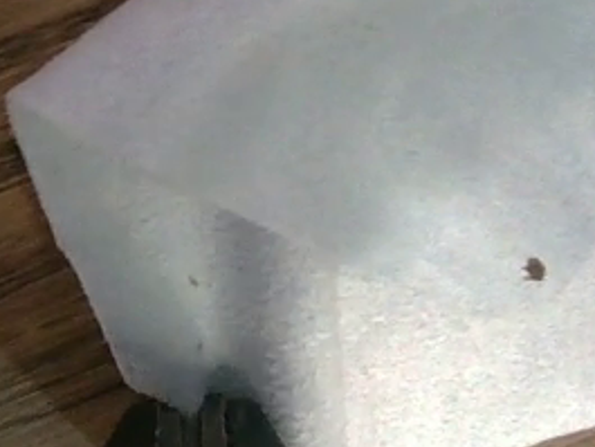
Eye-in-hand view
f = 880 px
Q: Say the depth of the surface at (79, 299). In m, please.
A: 0.085 metres
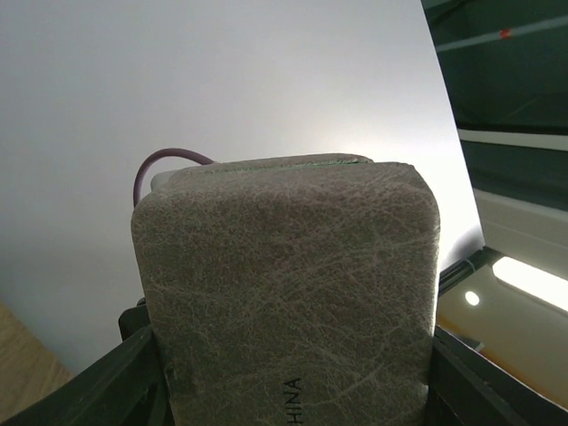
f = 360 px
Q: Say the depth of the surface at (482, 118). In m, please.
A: 2.250 metres
